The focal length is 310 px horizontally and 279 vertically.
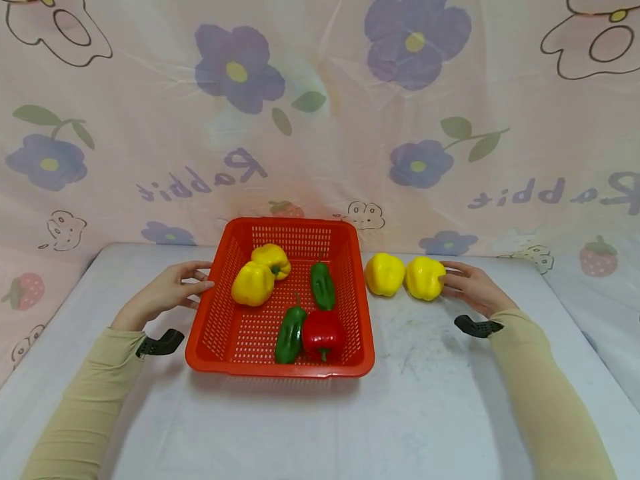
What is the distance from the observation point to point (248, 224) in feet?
2.086

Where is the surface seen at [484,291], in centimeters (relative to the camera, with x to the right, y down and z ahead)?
(27.4, 9.6, 53.9)

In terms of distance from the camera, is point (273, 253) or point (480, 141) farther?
point (273, 253)

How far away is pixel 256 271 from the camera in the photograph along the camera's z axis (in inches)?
21.81

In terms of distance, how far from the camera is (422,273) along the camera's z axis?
62.1 centimetres

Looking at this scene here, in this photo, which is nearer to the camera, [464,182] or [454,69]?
[454,69]

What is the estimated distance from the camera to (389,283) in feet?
1.999

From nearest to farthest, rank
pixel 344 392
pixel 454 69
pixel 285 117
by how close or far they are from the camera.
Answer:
pixel 454 69 < pixel 285 117 < pixel 344 392

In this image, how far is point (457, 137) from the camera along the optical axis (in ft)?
1.532

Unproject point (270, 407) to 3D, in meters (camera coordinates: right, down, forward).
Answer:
(-0.076, 0.283, 0.470)

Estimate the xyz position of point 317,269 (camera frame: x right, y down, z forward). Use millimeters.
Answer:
(-6, 68, 638)

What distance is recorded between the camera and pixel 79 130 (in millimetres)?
455

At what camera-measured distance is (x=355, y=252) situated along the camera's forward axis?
1.941 feet

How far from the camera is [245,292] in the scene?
0.549 m

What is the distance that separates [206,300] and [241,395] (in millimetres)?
172

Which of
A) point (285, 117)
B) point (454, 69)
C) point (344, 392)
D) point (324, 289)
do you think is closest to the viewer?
point (454, 69)

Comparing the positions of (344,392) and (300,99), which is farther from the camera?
(344,392)

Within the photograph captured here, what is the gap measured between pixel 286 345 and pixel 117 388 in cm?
24.2

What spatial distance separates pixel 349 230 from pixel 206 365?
37.1 cm

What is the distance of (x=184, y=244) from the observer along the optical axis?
72.1cm

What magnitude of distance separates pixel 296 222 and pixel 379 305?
249 millimetres

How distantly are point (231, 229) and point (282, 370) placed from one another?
324 mm

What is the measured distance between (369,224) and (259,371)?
0.387 m
